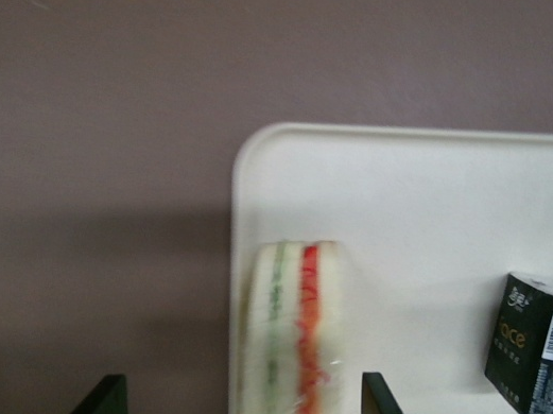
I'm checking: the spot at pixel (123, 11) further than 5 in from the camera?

yes

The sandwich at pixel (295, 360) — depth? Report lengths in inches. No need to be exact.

8

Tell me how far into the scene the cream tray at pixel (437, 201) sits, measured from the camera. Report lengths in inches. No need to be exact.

10

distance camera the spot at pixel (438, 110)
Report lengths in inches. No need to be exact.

10

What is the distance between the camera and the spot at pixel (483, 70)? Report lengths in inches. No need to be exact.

10

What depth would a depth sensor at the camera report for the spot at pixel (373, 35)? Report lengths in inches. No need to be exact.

10

